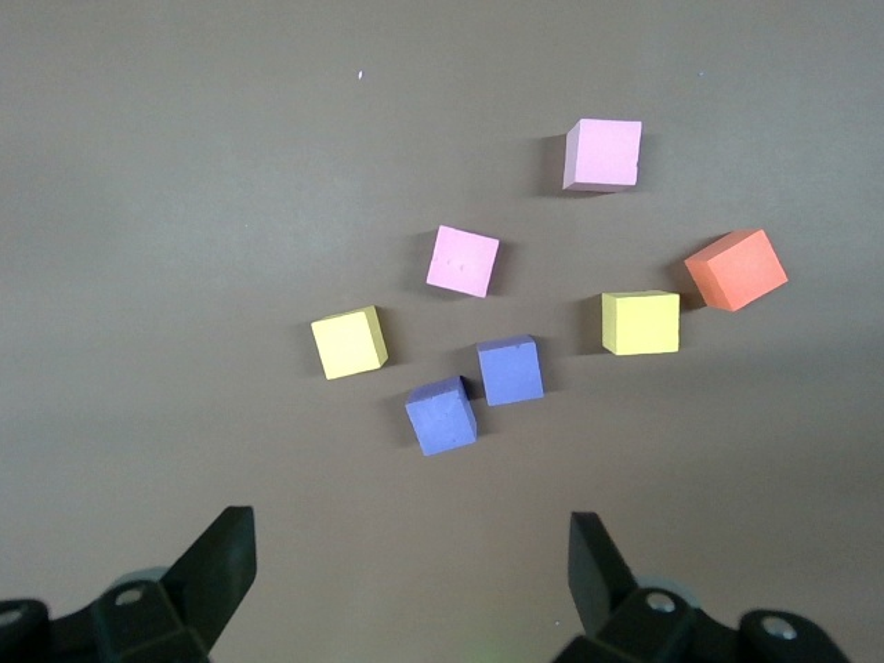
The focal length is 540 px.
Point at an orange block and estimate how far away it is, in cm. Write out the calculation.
Pixel: (738, 268)
Edges: (720, 239), (753, 300)
Size in the image = √((753 − 720)² + (300 − 239)²) = 69 px
Real size ≈ 7.1 cm
Depth = focal length × real size / size in the image = 540 × 7.1 / 69 = 55.6 cm
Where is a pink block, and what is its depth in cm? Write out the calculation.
Pixel: (462, 263)
Edges: (433, 254), (492, 269)
Size in the image = √((492 − 433)² + (269 − 254)²) = 61 px
Real size ≈ 6.1 cm
Depth = focal length × real size / size in the image = 540 × 6.1 / 61 = 54.0 cm
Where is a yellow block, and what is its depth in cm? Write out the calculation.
Pixel: (351, 346)
Edges: (319, 351), (382, 334)
Size in the image = √((382 − 319)² + (351 − 334)²) = 65 px
Real size ≈ 6.9 cm
Depth = focal length × real size / size in the image = 540 × 6.9 / 65 = 57.3 cm
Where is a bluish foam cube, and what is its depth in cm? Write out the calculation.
Pixel: (439, 410)
Edges: (413, 426), (470, 406)
Size in the image = √((470 − 413)² + (426 − 406)²) = 60 px
Real size ≈ 6.4 cm
Depth = focal length × real size / size in the image = 540 × 6.4 / 60 = 57.6 cm
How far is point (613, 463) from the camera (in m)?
0.63
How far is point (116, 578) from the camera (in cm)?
67.5
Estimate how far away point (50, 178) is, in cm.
59.9
